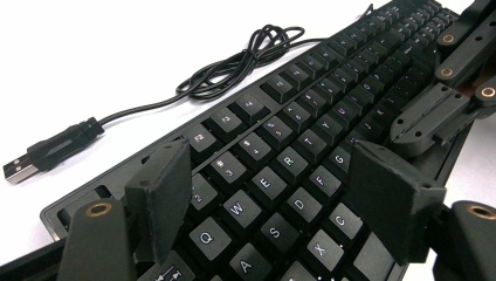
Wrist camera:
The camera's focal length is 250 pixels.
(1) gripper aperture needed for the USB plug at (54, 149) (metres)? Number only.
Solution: 0.013
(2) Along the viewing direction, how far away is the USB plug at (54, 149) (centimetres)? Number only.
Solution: 12.6
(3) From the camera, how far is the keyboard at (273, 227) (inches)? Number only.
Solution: 4.5
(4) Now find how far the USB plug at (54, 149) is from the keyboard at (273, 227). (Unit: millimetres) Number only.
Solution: 114
